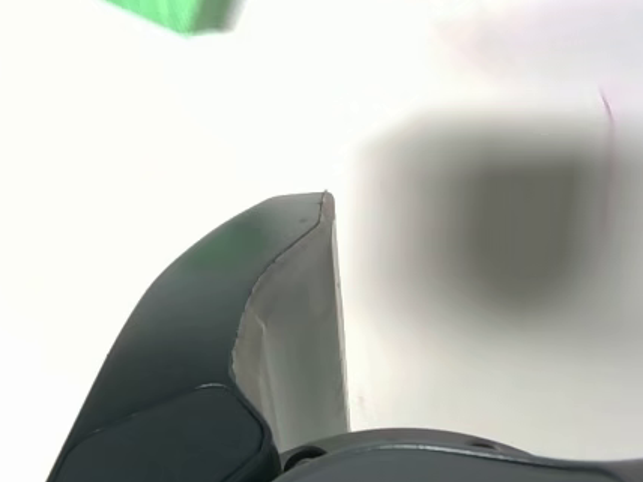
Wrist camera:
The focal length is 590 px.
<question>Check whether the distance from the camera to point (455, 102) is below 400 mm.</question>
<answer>Yep</answer>
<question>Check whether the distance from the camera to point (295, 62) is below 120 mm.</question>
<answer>Nope</answer>
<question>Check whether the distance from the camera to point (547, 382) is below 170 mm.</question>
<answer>Nope</answer>
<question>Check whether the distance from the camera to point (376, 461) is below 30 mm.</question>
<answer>Nope</answer>
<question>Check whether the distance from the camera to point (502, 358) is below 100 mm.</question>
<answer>Nope</answer>
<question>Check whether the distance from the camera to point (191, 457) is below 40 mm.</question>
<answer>Nope</answer>
